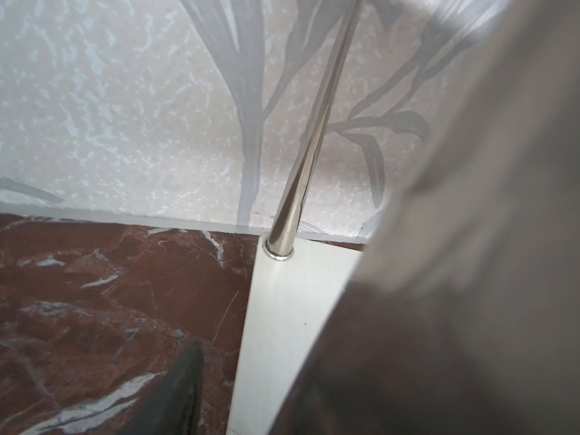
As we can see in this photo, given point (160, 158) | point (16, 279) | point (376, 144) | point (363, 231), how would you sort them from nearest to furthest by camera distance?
point (16, 279)
point (160, 158)
point (376, 144)
point (363, 231)

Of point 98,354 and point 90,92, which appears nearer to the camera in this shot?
point 98,354

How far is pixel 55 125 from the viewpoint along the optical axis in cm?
25.4

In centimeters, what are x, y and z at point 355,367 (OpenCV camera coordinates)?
(4.0, 8.7, 15.5)

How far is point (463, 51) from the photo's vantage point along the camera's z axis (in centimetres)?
28.8

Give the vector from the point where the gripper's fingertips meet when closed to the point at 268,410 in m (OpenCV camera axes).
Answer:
(-0.005, 0.054, 0.047)

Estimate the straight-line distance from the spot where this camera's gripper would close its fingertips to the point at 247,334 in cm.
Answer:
8.3

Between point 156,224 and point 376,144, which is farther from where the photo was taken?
point 376,144

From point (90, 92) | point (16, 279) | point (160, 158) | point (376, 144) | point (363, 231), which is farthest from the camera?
point (363, 231)

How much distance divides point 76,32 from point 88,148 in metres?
0.113

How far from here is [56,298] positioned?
213mm

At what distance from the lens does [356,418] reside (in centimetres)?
7.0

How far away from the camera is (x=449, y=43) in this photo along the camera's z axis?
11.07 inches

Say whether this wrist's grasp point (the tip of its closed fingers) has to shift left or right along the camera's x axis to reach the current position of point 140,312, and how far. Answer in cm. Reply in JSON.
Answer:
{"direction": "left", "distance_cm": 13.6}

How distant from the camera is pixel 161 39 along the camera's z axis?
0.230 m

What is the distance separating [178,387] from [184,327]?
0.588 ft

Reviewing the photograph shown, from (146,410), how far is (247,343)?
4.32 inches

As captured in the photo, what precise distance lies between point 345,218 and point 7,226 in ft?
1.429

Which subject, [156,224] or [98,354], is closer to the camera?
[98,354]

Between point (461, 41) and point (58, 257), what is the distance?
48.8 centimetres

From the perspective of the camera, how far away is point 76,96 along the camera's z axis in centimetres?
24.3

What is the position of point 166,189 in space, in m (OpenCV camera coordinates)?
(-0.171, -0.036, 0.322)

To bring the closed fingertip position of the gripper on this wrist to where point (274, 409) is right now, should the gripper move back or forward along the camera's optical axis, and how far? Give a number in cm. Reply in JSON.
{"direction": "forward", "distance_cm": 4.9}

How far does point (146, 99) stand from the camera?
0.843 ft

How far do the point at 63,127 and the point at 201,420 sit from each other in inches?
12.37

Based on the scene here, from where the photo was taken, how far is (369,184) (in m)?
0.375

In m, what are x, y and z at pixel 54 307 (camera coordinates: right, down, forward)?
(-0.215, 0.077, 0.206)
